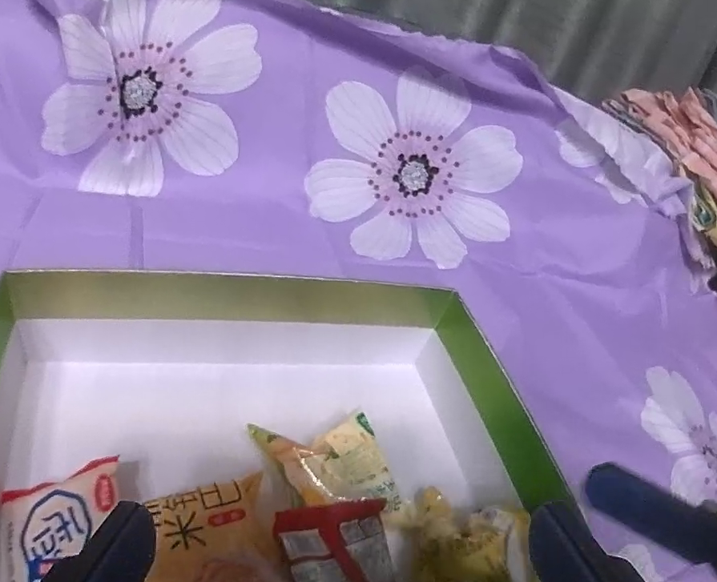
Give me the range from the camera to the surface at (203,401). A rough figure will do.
0.27 m
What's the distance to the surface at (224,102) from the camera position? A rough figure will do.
0.45 m
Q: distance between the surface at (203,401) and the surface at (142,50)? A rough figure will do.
0.35 m
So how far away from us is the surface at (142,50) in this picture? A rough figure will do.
0.40 m
